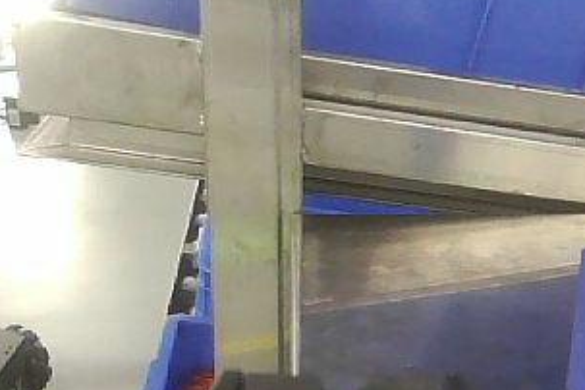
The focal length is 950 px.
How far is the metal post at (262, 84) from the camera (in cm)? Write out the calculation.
Physical span ≈ 6.1 cm
Edges: (205, 85), (300, 84)
Span in the image = √((300 - 205)² + (85 - 84)²) = 95 px
Distance from the camera = focal length × physical span / span in the image = 950 × 6.1 / 95 = 61.0 cm
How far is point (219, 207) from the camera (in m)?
0.625
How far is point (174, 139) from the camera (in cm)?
67.5
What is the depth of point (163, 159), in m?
0.681
